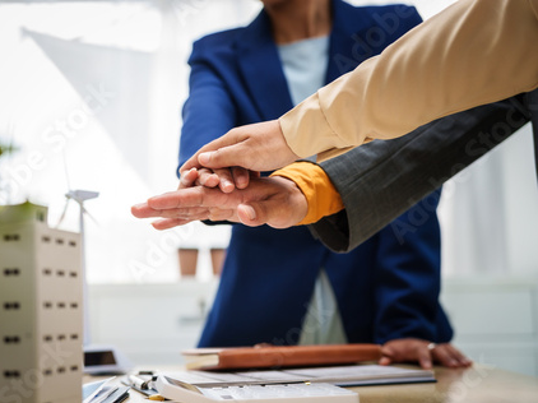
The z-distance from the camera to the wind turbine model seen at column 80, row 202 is 1197 mm.
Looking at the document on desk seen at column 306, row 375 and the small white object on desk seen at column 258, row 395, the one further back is the document on desk.
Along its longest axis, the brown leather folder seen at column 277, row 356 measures 224 mm.
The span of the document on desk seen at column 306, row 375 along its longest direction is 289 mm.
